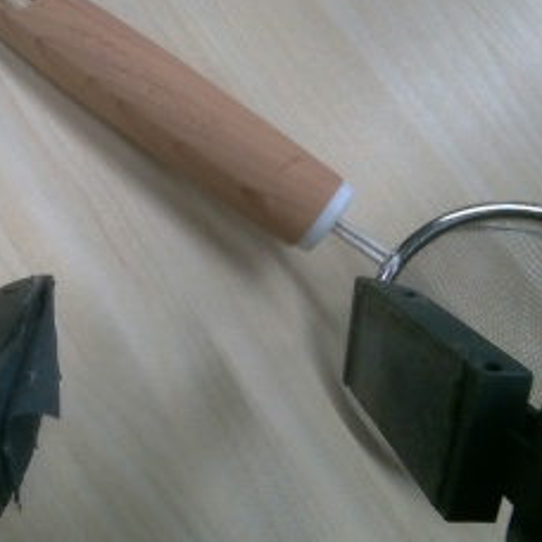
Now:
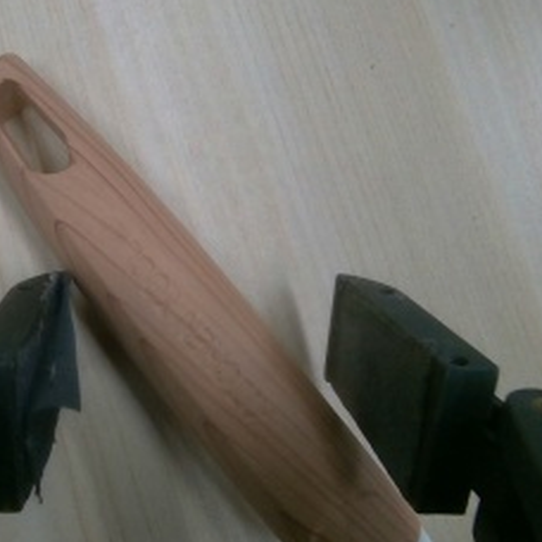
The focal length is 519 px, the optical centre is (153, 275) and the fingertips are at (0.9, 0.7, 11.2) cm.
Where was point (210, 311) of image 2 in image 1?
[161, 67]
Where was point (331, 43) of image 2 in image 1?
out of view
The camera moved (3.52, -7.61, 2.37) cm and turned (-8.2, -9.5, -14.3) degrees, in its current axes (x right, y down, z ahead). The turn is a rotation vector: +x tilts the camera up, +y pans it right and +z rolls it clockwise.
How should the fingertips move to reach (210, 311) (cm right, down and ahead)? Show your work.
Match in image 1: (161, 67)
Lens distortion: small
Without the rotation = (161, 67) rotated by (8.2, 9.5, 14.3) degrees = (318, -11)
Disparity in y = -11 - 311 = -322 px
Pixels from centre = -11 - 275 = -286 px
Depth = (focal length * move down - pixels from centre * move ahead) / disparity = (519 * (-7.61) - (-286) * 2.37) / (-322) = (-3949.59 - (-677.82)) / (-322) = -3271.77 / (-322) = 10.2 cm
Right of the camera = (x - centre x) * depth / focal length = (210 - 153) * 10.2 / 519 = 1.1 cm
Down from the camera = (y - centre y) * depth / focal length = (311 - 275) * 10.2 / 519 = 0.7 cm
From the fingertips = (right, down, depth) - fingertips = (1.1, 0.7, 10.2) - (0.9, 0.7, 11.2) = (0.2, 0.0, -1.0) cm
Would closing now pinch that exact spot? yes
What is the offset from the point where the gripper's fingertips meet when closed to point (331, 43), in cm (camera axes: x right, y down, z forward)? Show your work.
Match in image 1: out of view, so can't triangulate
Depth by eye ≈ 12.5 cm
Right of the camera = (x - centre x) * depth / focal length = (331 - 153) * 12.5 / 519 = 4.3 cm
Down from the camera = (y - centre y) * depth / focal length = (43 - 275) * 12.5 / 519 = -5.6 cm
From the fingertips = (right, down, depth) - fingertips = (4.3, -5.6, 12.5) - (0.9, 0.7, 11.2) = (3.4, -6.3, 1.3) cm
Would closing now pinch that exact spot? no
